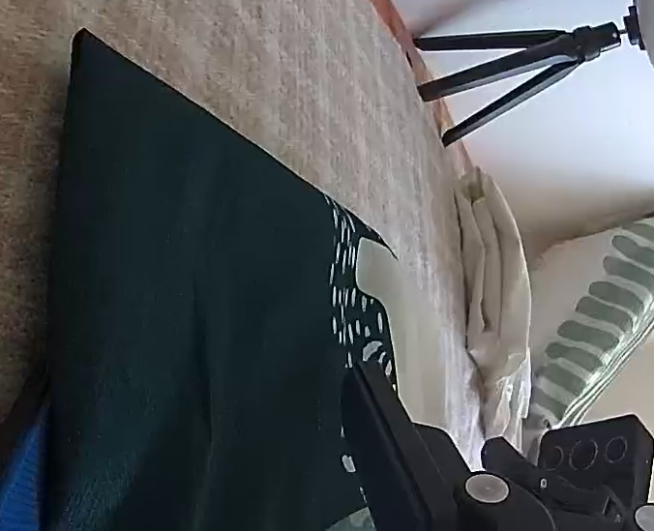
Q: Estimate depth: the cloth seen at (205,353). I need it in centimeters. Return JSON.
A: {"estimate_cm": 13}
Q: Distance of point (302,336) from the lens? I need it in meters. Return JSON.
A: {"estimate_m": 0.17}
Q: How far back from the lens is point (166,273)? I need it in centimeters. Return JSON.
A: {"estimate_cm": 13}
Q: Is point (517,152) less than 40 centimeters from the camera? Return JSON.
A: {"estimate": false}
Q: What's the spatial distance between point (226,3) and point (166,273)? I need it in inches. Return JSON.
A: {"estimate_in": 5}
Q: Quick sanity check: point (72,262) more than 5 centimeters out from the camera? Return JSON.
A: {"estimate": true}
